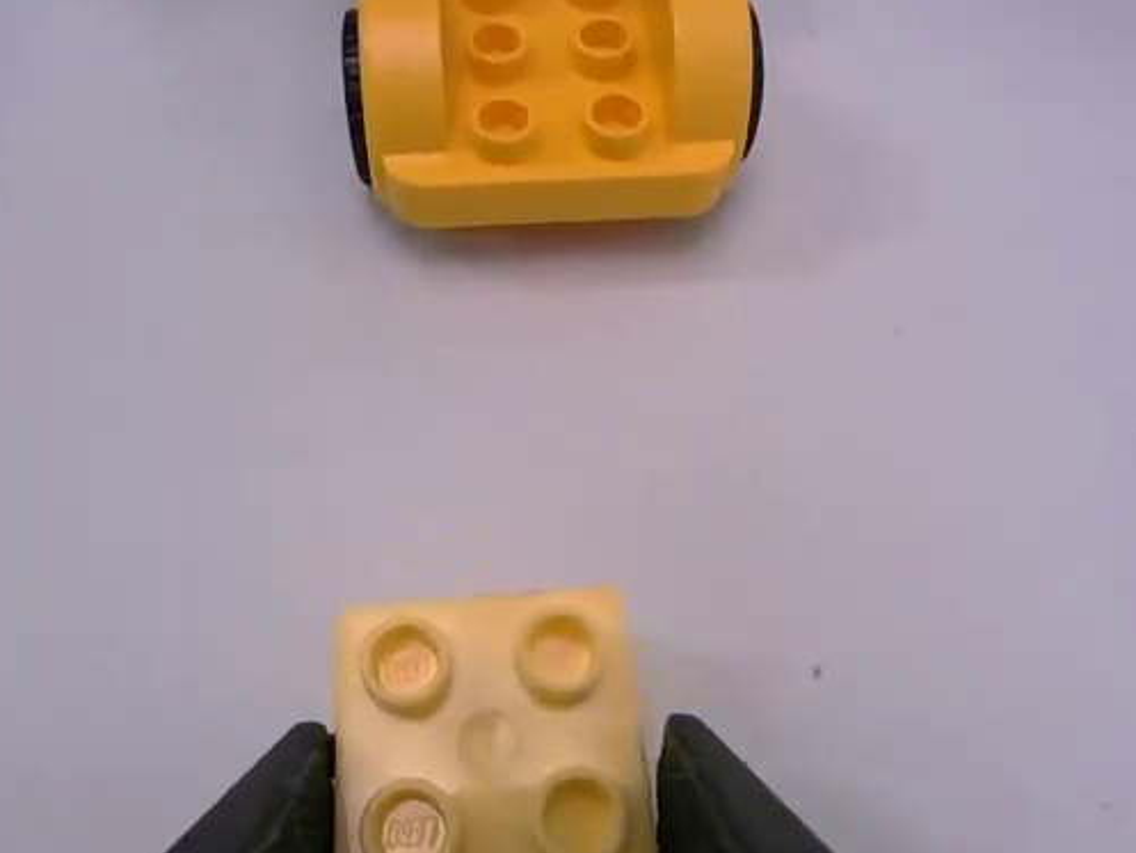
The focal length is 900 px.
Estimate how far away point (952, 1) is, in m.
0.17
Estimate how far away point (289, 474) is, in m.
0.13
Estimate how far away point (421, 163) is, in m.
0.13
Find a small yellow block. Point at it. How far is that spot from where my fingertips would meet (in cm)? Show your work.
Where the fingertips would meet: pixel (500, 771), depth ≈ 9.5 cm
Small yellow block: pixel (488, 764), depth ≈ 8.9 cm
Ahead = object depth - fingertip depth = 8.9 - 9.5 = -0.6 cm
Right of the fingertips ≈ -0.1 cm
Down from the fingertips ≈ -0.3 cm
Total distance = √(ahead² + right² + down²) = √((-0.6)² + (-0.1)² + (-0.3)²) = 0.7 cm
